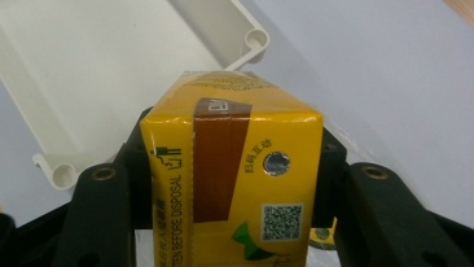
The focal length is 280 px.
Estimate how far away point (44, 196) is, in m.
0.273
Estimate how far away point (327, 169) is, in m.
0.077
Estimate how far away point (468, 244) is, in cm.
6.1
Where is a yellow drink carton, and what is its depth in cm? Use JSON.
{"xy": [233, 183], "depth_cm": 7.1}
